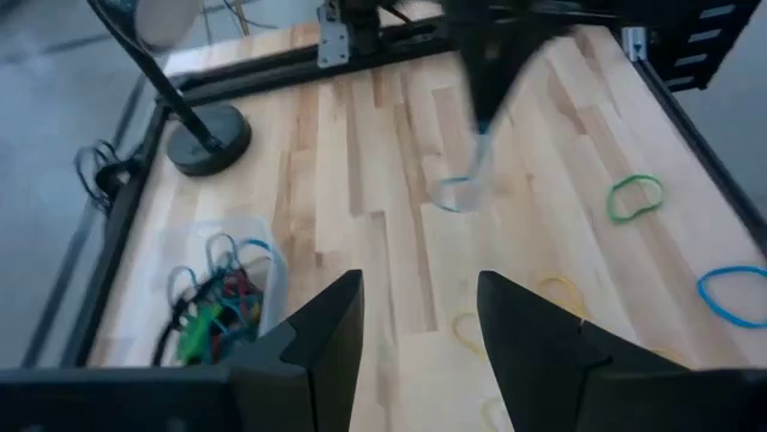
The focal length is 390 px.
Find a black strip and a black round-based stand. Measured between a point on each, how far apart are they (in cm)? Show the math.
Black strip: pixel (736, 197), depth: about 39.9 cm
Black round-based stand: pixel (198, 162), depth: about 55.4 cm
Offset in the image plane: about 63.7 cm
Depth offset = 55.4 - 39.9 = 15.5 cm
Distance = sqrt(offset in the image plane^2 + depth offset^2) = sqrt(63.7^2 + 15.5^2) = 65.6 cm
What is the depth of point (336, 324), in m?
0.073
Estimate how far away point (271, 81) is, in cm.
63.9
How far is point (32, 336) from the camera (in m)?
1.530
